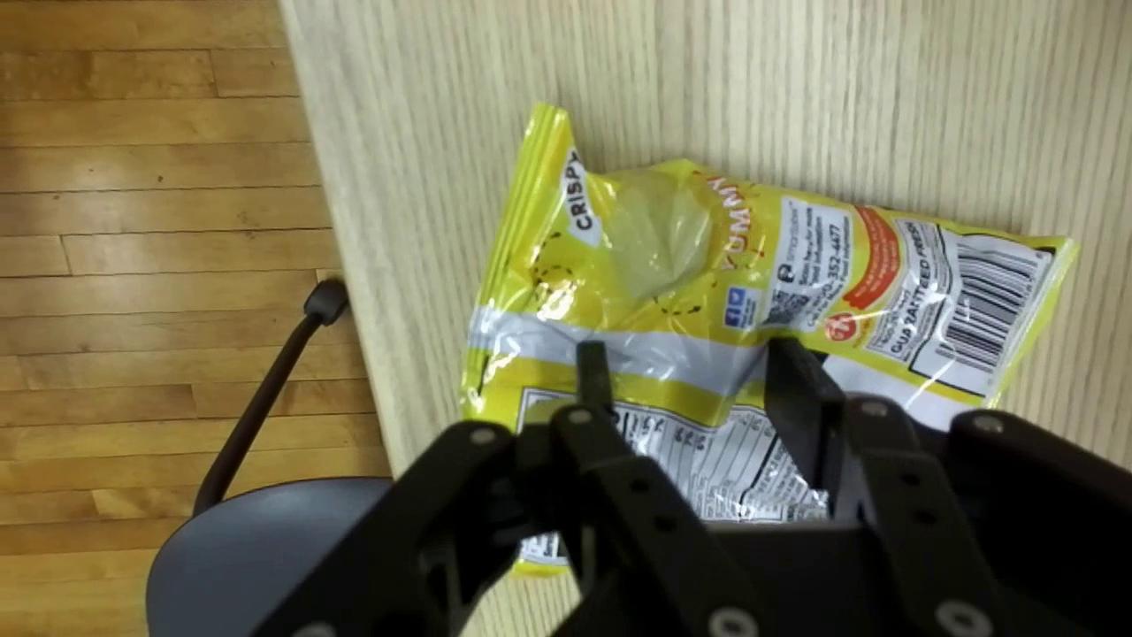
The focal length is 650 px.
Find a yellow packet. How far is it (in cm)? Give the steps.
Location: (694, 310)
Endpoints: (485, 275), (993, 406)
Size in the image = √((993 - 485)² + (406 - 275)²) = 525 px
Physical size ≈ 14.0 cm
Depth = focal length × physical size / size in the image = 650 × 14.0 / 525 = 17.3 cm
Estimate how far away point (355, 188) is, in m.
0.179
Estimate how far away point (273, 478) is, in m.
1.032
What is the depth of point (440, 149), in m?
0.176
